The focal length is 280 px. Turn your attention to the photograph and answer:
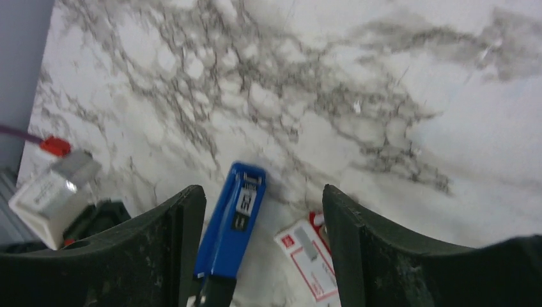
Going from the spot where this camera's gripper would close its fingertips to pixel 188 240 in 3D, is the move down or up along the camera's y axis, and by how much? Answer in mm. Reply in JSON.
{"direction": "down", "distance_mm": 18}

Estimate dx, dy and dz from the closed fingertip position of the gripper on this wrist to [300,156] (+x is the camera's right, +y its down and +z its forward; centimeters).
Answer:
(2.9, -1.8, 9.4)

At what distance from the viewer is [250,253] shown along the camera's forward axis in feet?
0.896

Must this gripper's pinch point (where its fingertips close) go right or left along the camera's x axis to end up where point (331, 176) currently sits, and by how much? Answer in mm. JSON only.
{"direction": "right", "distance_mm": 54}

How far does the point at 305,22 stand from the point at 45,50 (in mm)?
421

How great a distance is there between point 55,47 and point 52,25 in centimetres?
3.2

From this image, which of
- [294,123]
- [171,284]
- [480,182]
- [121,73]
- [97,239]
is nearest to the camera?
[97,239]

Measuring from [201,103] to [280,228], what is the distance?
149 mm

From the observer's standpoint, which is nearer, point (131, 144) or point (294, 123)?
point (294, 123)

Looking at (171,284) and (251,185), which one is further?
(251,185)

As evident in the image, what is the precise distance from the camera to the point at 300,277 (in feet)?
0.824

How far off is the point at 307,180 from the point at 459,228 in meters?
0.115

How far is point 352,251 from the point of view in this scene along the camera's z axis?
3.64 inches

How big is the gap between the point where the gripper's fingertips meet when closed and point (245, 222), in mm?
88

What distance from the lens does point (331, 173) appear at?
23.1 centimetres

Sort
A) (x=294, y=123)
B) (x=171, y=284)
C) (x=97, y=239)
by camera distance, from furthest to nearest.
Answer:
(x=294, y=123) > (x=171, y=284) > (x=97, y=239)

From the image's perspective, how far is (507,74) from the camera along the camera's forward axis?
0.175 meters

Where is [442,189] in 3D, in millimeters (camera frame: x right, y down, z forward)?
(121, 25, 196)

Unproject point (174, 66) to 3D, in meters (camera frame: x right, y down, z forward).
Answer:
(-0.107, -0.097, 0.301)

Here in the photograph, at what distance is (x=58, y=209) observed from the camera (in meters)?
0.200

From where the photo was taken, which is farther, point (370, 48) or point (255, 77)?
point (255, 77)

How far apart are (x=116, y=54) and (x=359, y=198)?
1.093 ft

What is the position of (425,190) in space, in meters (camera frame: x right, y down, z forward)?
(0.111, 0.026, 0.200)

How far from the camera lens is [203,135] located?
290 mm

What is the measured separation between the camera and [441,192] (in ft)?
0.642

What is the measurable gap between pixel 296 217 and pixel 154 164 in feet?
0.602

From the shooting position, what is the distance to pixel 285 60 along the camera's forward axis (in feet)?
0.797
